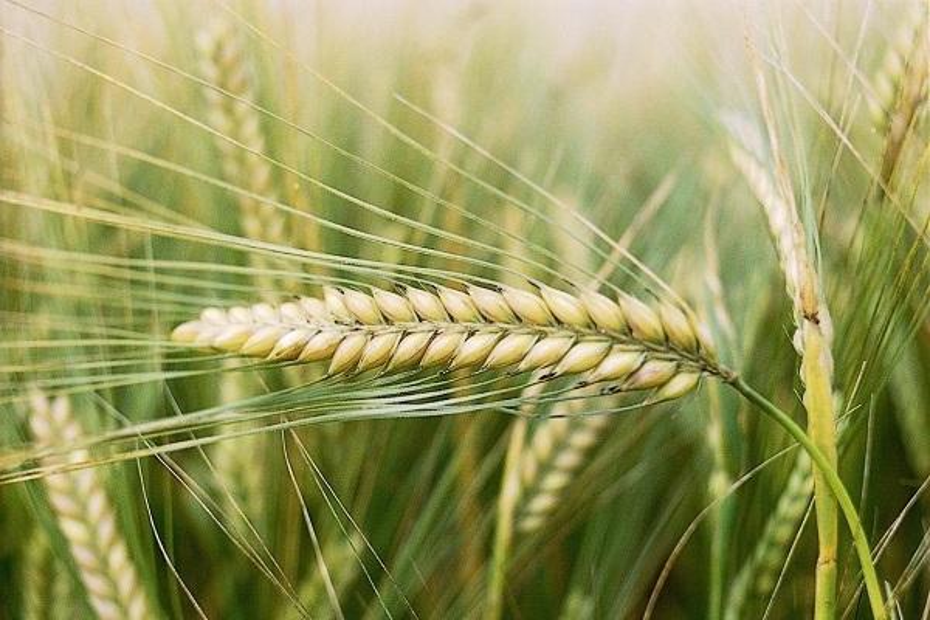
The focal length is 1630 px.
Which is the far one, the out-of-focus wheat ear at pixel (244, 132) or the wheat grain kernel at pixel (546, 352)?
out-of-focus wheat ear

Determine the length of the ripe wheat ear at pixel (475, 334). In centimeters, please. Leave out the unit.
8.6

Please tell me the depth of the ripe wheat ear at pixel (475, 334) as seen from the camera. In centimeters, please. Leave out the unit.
26.3

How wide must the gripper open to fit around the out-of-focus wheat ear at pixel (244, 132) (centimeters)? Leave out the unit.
1.1

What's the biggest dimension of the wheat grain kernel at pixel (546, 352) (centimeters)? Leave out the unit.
1.0

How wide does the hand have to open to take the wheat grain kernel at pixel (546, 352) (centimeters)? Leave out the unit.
0.4

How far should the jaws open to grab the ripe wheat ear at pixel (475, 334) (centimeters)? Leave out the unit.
1.3

